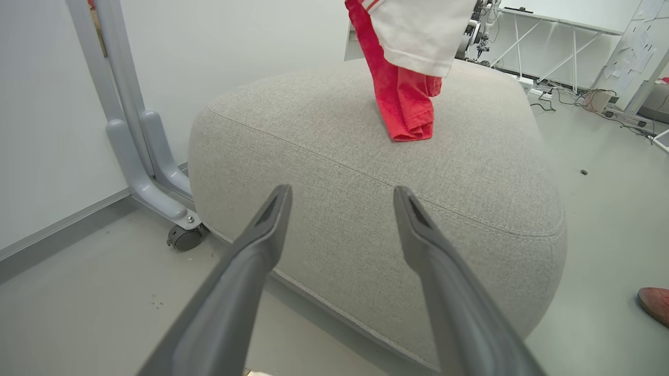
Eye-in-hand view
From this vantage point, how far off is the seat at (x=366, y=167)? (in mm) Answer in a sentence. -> The seat at (x=366, y=167) lies at roughly 287 mm from the camera.
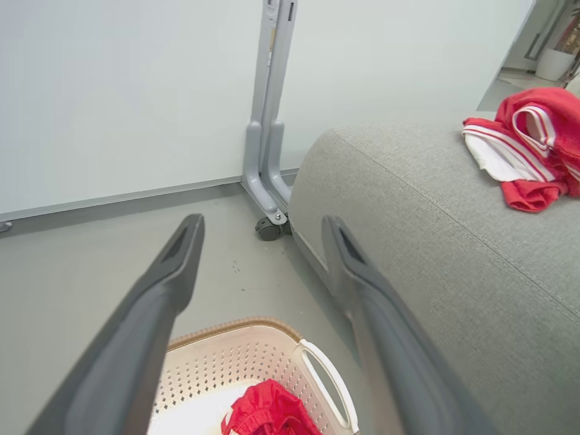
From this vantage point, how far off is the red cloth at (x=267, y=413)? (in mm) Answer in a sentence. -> The red cloth at (x=267, y=413) lies at roughly 367 mm from the camera.
